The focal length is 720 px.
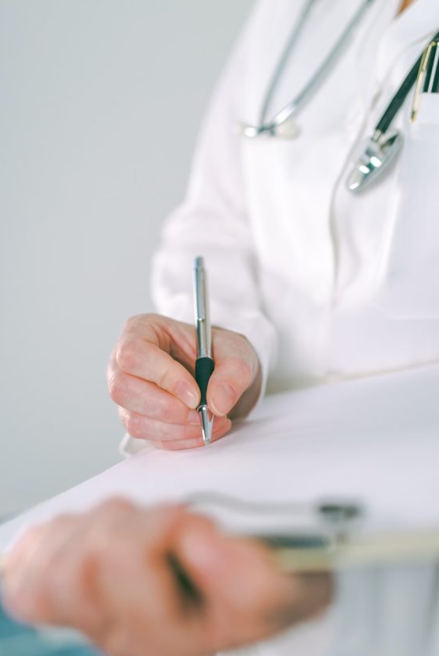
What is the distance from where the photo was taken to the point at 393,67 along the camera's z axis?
671mm

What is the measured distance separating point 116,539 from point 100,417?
3.05 feet

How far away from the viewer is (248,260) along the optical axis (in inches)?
33.2

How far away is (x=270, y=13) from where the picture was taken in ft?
2.90

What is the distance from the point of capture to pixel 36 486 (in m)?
1.43

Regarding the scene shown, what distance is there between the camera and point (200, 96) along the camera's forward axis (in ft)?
4.24

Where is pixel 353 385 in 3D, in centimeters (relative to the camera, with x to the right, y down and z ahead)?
(12, 5, 63)

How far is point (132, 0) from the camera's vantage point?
48.7 inches

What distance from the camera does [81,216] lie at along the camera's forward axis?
1317 mm

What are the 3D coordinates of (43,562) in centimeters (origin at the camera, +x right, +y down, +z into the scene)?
(-8, 10, 32)

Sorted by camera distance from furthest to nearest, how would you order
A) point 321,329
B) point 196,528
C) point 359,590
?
point 321,329
point 359,590
point 196,528

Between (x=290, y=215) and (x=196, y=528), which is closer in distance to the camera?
(x=196, y=528)

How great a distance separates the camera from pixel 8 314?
4.46 ft

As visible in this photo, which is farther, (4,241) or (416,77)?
(4,241)

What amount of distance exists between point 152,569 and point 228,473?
14 cm

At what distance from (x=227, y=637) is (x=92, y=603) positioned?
59 mm

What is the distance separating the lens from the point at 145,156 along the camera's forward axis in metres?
1.30

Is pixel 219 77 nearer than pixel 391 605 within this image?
No

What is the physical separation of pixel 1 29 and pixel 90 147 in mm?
241

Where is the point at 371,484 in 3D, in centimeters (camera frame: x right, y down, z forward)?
(8, 8, 36)

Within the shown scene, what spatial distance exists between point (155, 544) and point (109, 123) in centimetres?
109

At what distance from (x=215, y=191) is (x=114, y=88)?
1.58 feet

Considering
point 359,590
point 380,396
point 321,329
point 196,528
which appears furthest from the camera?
point 321,329
